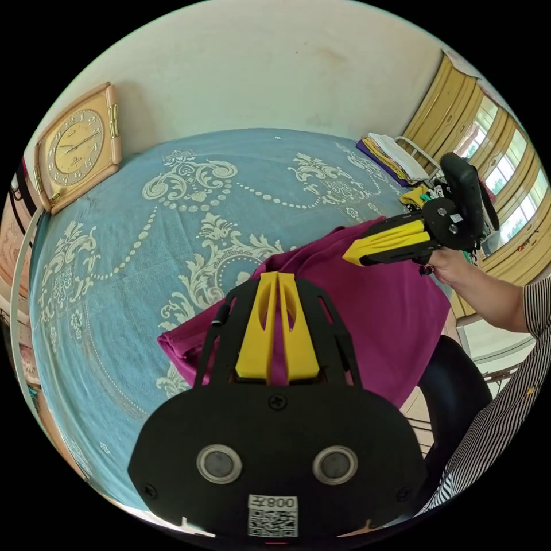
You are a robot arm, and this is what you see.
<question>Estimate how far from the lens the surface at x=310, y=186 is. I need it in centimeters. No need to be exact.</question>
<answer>42 centimeters</answer>
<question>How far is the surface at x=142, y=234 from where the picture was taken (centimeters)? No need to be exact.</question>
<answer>25 centimeters</answer>
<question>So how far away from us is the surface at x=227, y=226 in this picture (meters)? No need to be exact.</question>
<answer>0.30 meters</answer>
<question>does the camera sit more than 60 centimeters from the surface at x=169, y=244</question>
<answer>No</answer>
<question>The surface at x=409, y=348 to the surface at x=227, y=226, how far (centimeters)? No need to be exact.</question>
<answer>45 centimeters</answer>
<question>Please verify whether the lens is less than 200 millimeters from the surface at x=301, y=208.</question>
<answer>No</answer>
